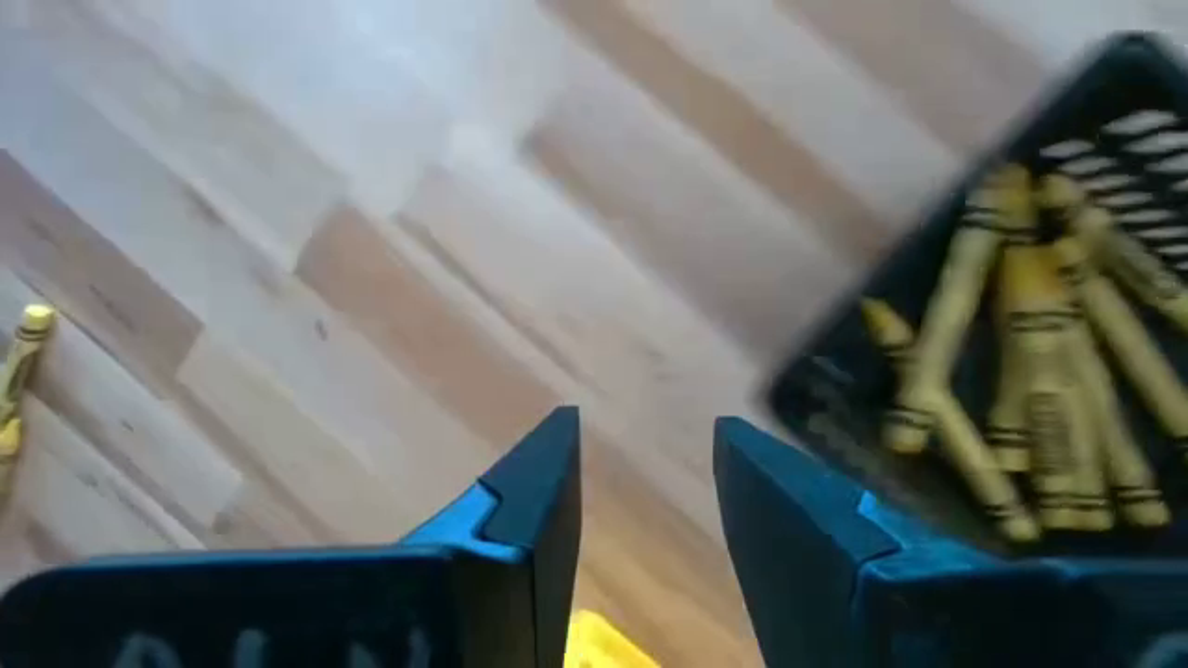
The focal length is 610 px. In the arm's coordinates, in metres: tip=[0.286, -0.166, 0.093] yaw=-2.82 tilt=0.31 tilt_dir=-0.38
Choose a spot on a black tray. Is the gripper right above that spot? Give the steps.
Black tray: pixel (836, 383)
Spot straight below the gripper: (706, 342)
Gap right in the image ≈ 0.039 m
Gap up in the image ≈ -0.008 m
Image right, in the arm's axes = (cos(yaw), sin(yaw)) = (cos(-2.82), sin(-2.82)) = (-0.949, -0.316)
Image up, in the arm's axes = (-sin(yaw), cos(yaw)) = (0.316, -0.949)
Move = gap right * image right + gap up * image up = 0.039 * (-0.949, -0.316) + (-0.008) * (0.316, -0.949) = (-0.040, -0.005) m
New position = tip + move = (0.286, -0.166) + (-0.040, -0.005) = (0.246, -0.171) m
Distance to move = sqrt((-0.040)^2 + (-0.005)^2) = 0.040 m
Lined up (within 0.02 m)? 0.040 >= 0.02, so no
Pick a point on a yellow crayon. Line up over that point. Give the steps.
Yellow crayon: pixel (1005, 193)
Spot straight below the gripper: (706, 342)
Gap right in the image ≈ 0.081 m
Gap up in the image ≈ 0.048 m
Image right, in the arm's axes = (cos(yaw), sin(yaw)) = (cos(-2.82), sin(-2.82)) = (-0.949, -0.316)
Image up, in the arm's axes = (-sin(yaw), cos(yaw)) = (0.316, -0.949)
Move = gap right * image right + gap up * image up = 0.081 * (-0.949, -0.316) + 0.048 * (0.316, -0.949) = (-0.062, -0.071) m
New position = tip + move = (0.286, -0.166) + (-0.062, -0.071) = (0.224, -0.237) m
Distance to move = sqrt((-0.062)^2 + (-0.071)^2) = 0.094 m
Lined up before the move (within 0.02 m)? 0.094 >= 0.02, so no
